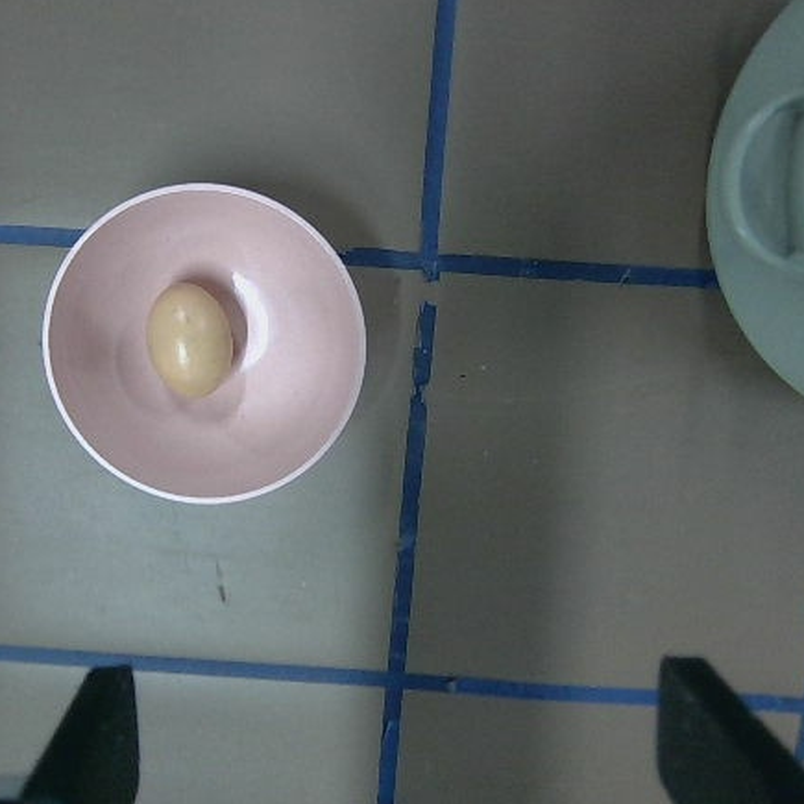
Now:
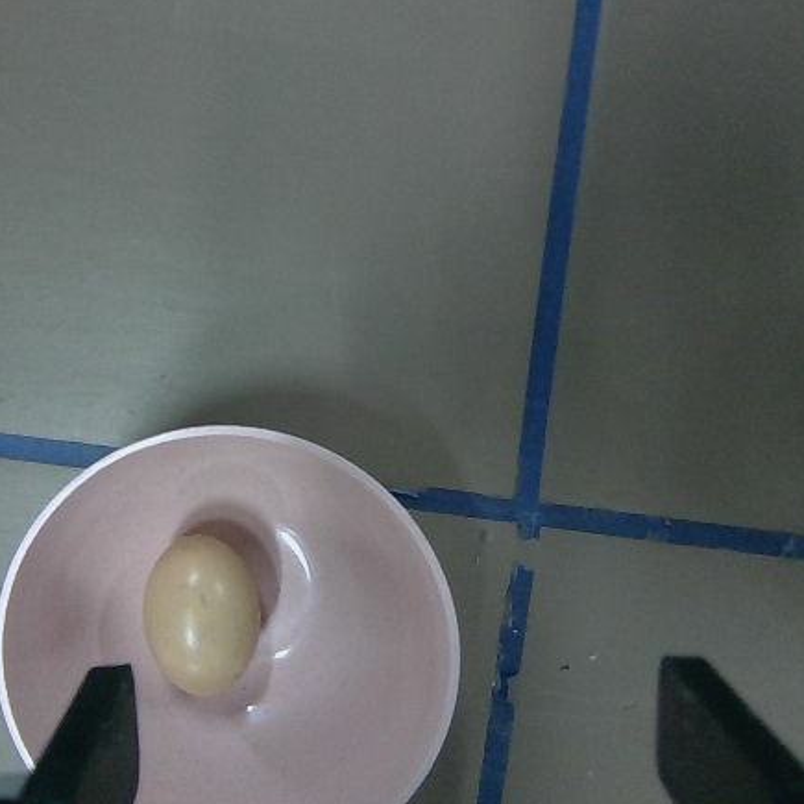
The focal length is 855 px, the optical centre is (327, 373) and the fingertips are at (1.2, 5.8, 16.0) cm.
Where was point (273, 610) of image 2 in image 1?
[244, 344]
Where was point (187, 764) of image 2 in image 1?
[187, 449]
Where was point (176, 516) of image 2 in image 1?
[167, 274]
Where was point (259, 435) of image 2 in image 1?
[215, 190]
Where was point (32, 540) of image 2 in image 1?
[60, 280]
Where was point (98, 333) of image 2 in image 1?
[98, 144]
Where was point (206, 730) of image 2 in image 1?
[199, 430]
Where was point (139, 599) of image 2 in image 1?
[144, 337]
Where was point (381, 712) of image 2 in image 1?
[320, 399]
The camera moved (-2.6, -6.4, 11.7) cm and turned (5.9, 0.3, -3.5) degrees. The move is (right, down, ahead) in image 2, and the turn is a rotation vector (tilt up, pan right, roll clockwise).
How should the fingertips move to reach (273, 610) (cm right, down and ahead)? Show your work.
Match in image 1: (244, 344)
Lens distortion: small
Corrected for the turn = (244, 344) rotated by (-5.9, -0.3, 3.5) degrees = (239, 427)
Shift in y = 427 - 610 = -183 px
Pixels from centre = 427 - 373 = 54 px
Depth = (focal length × move down - pixels from centre × move ahead) / shift = (855 × (-6.4) - 54 × 11.7) / (-183) = (-5472 - 631.8) / (-183) = -6103.8 / (-183) = 33.4 cm
Right of the camera = (x - centre x) × depth / focal length = (273 - 327) × 33.4 / 855 = -2.1 cm
Down from the camera = (y - centre y) × depth / focal length = (610 - 373) × 33.4 / 855 = 9.3 cm
Offset = (right, down, depth) - fingertips = (-2.1, 9.3, 33.4) - (1.2, 5.8, 16.0) = (-3.3, 3.5, 17.4) cm
If I closed now, would that point be between the fingertips? no
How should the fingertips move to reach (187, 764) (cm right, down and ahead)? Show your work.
Match in image 1: (187, 449)
Lens distortion: small
Corrected for the turn = (187, 449) rotated by (-5.9, -0.3, 3.5) degrees = (173, 530)
Shift in y = 530 - 764 = -234 px
Pixels from centre = 530 - 373 = 157 px
Depth = (focal length × move down - pixels from centre × move ahead) / shift = (855 × (-6.4) - 157 × 11.7) / (-234) = (-5472 - 1836.9) / (-234) = -7308.9 / (-234) = 31.2 cm
Right of the camera = (x - centre x) × depth / focal length = (187 - 327) × 31.2 / 855 = -5.1 cm
Down from the camera = (y - centre y) × depth / focal length = (764 - 373) × 31.2 / 855 = 14.3 cm
Offset = (right, down, depth) - fingertips = (-5.1, 14.3, 31.2) - (1.2, 5.8, 16.0) = (-6.3, 8.5, 15.2) cm
If I closed now, would that point be between the fingertips? no
